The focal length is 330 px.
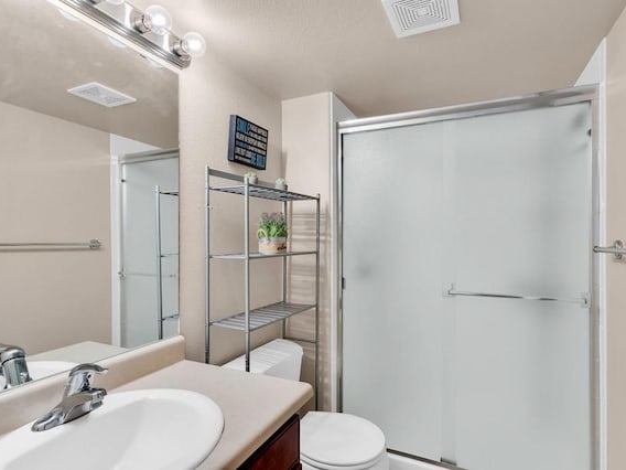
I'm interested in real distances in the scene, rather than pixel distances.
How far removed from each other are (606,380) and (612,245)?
60 cm

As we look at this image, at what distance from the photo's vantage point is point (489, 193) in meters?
1.64

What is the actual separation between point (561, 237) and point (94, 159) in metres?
1.93

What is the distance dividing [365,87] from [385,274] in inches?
43.2

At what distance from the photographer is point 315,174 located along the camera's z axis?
80.3 inches

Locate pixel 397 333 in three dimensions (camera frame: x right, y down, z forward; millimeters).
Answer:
(481, 559, 1850)

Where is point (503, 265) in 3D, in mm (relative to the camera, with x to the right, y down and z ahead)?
(956, 152, 1613)

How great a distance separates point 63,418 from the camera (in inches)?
32.1

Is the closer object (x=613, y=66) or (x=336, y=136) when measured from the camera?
(x=613, y=66)

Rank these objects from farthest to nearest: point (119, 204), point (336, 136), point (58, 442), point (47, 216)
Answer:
point (336, 136) > point (119, 204) > point (47, 216) > point (58, 442)

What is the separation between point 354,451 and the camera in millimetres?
1382

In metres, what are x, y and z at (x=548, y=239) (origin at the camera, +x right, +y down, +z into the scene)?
(1.13, 0.02, 1.53)

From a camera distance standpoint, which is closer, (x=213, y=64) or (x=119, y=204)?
(x=119, y=204)

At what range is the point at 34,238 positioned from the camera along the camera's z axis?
0.94 m

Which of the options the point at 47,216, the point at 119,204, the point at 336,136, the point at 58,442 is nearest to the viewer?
the point at 58,442

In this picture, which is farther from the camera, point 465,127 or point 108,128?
point 465,127

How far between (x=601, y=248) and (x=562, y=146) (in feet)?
1.69

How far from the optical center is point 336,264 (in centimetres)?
201

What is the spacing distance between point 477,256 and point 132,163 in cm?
160

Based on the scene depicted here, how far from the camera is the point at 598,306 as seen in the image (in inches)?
56.0

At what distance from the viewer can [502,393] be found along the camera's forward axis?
5.28 feet

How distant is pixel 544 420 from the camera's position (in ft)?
5.03

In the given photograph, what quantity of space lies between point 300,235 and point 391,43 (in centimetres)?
115
